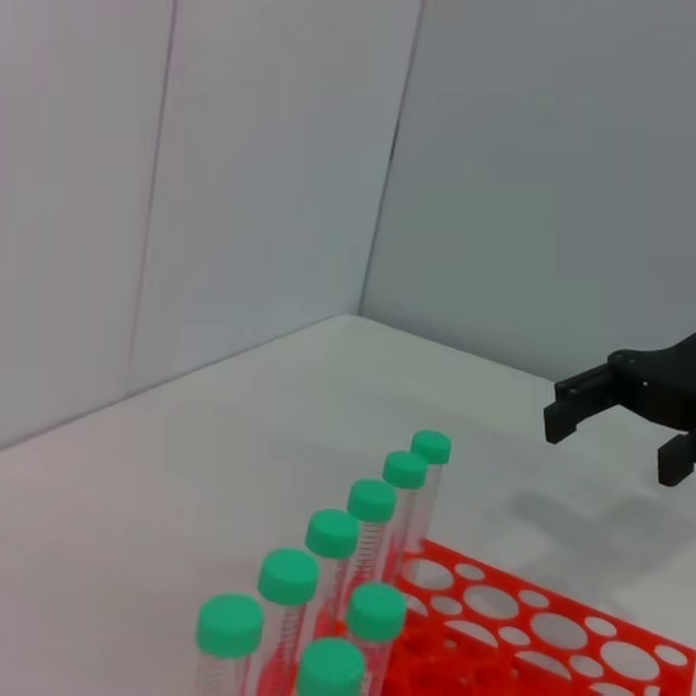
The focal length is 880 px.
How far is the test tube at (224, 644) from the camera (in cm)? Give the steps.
True size ≈ 1.9 cm
Endpoints: (197, 644), (258, 646)
Apparent size = √((258 − 197)² + (646 − 644)²) = 61 px
Depth = focal length × true size ÷ apparent size = 880 × 1.9 ÷ 61 = 27.4 cm
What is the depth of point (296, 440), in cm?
67.7
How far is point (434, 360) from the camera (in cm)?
92.2
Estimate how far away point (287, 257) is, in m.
0.84
